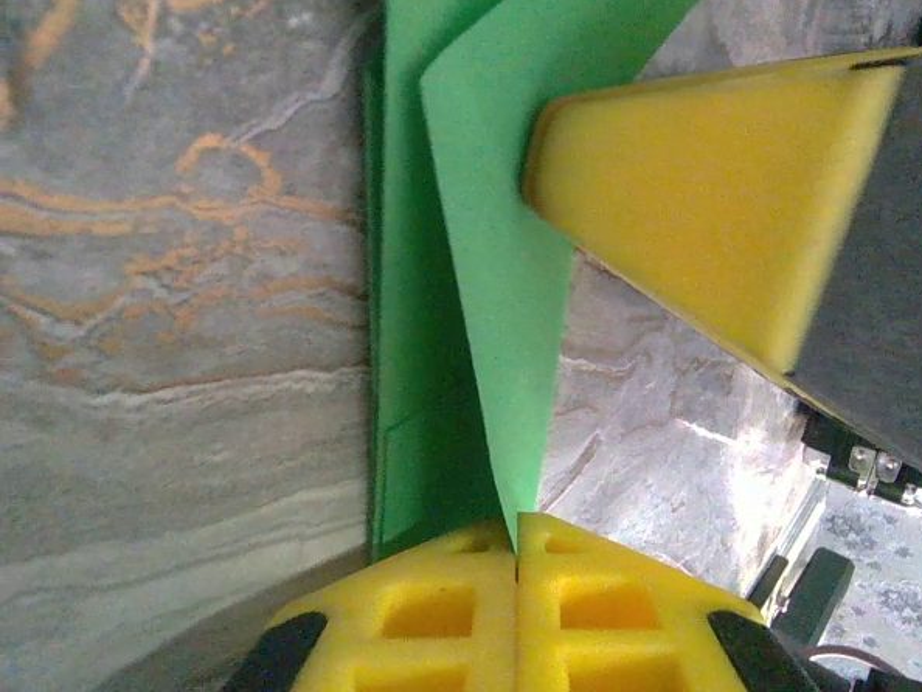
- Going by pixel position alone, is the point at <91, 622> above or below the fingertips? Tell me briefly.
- The point at <91, 622> appears below the fingertips in the camera image.
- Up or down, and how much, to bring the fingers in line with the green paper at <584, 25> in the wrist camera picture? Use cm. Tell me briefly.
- 7.2cm up in the tool frame.
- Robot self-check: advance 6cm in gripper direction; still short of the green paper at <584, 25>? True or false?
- False
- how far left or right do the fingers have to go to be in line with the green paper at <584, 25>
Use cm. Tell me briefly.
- Close to 0.9cm to the right.
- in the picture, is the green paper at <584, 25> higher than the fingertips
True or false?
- True.
